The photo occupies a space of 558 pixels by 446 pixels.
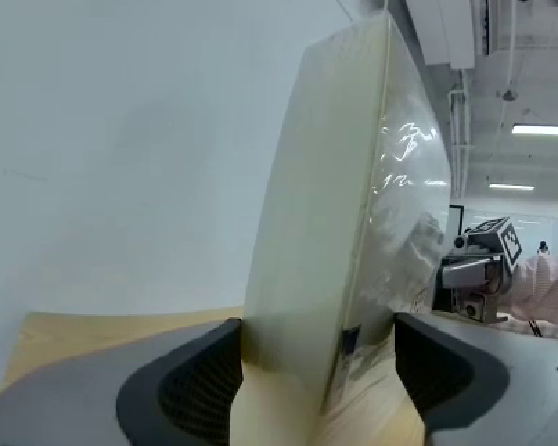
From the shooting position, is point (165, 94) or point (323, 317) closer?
point (323, 317)

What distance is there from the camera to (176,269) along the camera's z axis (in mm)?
481

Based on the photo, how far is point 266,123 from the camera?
0.597m

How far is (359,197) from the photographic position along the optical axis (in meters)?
0.065

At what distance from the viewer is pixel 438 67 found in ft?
5.837

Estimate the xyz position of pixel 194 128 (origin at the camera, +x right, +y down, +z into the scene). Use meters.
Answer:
(-0.205, -0.218, 0.466)

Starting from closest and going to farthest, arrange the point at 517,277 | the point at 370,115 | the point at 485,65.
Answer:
the point at 370,115
the point at 517,277
the point at 485,65

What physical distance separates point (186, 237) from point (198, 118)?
0.280 metres

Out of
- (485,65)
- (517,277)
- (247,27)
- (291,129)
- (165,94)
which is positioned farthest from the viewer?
(485,65)

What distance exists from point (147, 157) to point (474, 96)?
4.171 m

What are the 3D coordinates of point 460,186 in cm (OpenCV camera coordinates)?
(436.8, -89.8, 383.2)

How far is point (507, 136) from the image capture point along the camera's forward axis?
2.223 metres

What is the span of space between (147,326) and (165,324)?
0.133ft

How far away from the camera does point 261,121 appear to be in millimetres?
583

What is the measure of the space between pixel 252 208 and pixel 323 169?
1.778 ft

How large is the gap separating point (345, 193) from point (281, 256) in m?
0.035

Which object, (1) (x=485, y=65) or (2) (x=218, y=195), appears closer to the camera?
(2) (x=218, y=195)

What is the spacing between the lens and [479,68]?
5.278 ft

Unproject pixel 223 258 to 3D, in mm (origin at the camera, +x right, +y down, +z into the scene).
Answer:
(-149, 94, 563)

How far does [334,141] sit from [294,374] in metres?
0.092

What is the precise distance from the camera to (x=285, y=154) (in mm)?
88

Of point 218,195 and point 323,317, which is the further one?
point 218,195

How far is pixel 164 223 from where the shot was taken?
453 millimetres
